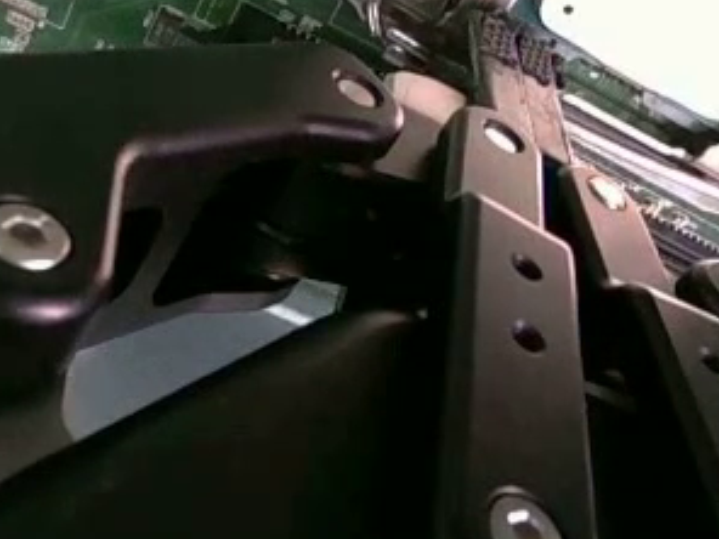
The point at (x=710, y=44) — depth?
141 mm.
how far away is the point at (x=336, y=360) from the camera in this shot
86 mm.
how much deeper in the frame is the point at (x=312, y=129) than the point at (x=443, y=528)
40 mm.
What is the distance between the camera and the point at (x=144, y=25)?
156 mm.
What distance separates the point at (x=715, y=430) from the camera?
88 mm.
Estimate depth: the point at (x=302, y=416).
79 mm.
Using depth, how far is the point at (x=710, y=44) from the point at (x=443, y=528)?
102 mm.
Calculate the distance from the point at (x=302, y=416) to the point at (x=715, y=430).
39 mm.
